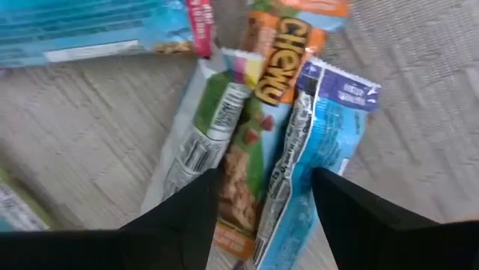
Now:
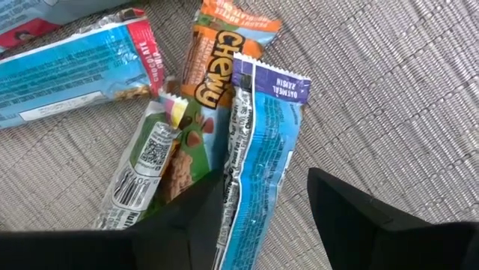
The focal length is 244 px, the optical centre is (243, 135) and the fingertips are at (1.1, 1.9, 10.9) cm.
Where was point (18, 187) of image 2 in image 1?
[32, 126]
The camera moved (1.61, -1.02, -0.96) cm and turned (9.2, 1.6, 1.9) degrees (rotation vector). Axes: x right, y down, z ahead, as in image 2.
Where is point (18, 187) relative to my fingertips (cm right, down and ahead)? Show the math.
Match in image 1: (32, 126)
Lens distortion: small
Corrected for the turn = (32, 126) rotated by (-9.2, -1.6, -1.9) degrees = (18, 173)
Disparity in y = 173 - 187 = -14 px
Pixels from centre = 173 - 135 = 38 px
Depth = (focal length * move down - pixels from centre * move ahead) / disparity = (244 * (-1.02) - 38 * (-0.96)) / (-14) = (-248.88 - (-36.48)) / (-14) = -212.4 / (-14) = 15.2 cm
Right of the camera ≈ -14.2 cm
Down from the camera ≈ 3.2 cm
From the fingertips = (right, down, depth) - fingertips = (-14.2, 3.2, 15.2) - (1.1, 1.9, 10.9) = (-15.3, 1.3, 4.3) cm
Is that point where the fingertips would close? no
